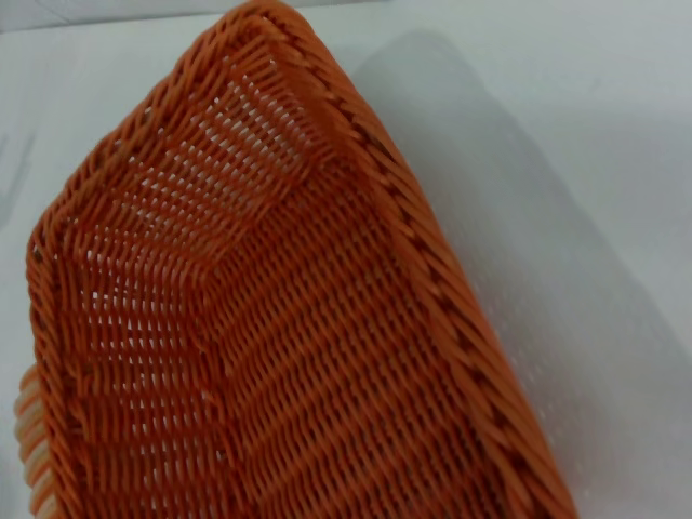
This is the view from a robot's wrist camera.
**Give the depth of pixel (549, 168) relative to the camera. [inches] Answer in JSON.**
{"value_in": 11.2}

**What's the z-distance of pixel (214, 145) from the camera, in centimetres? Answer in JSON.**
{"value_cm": 34.3}

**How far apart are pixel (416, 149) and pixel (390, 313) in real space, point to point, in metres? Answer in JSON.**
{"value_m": 0.086}

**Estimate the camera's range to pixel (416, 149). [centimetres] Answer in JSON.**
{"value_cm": 33.1}

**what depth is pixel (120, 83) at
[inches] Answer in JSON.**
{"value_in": 21.0}

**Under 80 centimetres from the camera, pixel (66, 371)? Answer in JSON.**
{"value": true}

